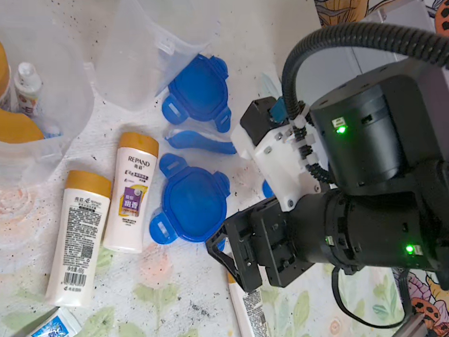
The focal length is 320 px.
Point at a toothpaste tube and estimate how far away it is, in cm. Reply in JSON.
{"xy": [60, 326], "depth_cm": 29.2}
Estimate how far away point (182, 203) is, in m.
0.369
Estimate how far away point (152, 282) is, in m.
0.355
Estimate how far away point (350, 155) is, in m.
0.195
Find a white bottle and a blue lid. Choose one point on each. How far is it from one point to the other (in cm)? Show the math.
White bottle: at (85, 199), depth ~ 30.6 cm
Blue lid: at (190, 217), depth ~ 37.2 cm
Gap across the image ~ 9.7 cm
Depth gap = 37.2 - 30.6 = 6.6 cm
Straight-line distance = sqrt(gap across the image**2 + depth gap**2) = sqrt(9.7**2 + 6.6**2) = 11.7 cm
